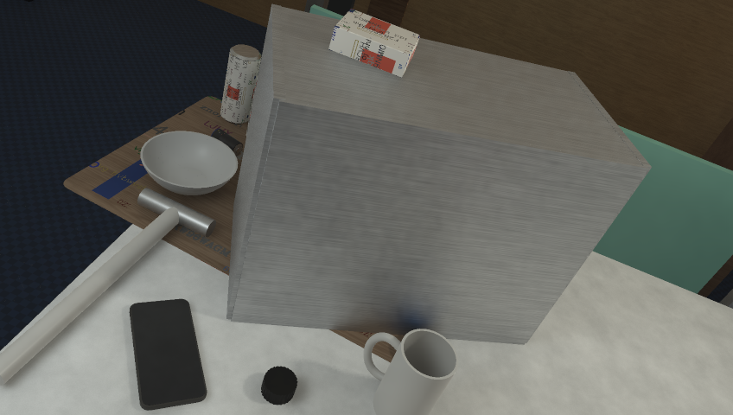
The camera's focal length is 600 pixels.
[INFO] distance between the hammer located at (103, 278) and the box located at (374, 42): 42.0cm.
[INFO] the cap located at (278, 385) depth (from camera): 67.3cm.
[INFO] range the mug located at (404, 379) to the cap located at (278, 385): 14.4cm.
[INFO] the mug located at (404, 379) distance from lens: 64.5cm.
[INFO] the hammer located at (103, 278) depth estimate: 71.1cm.
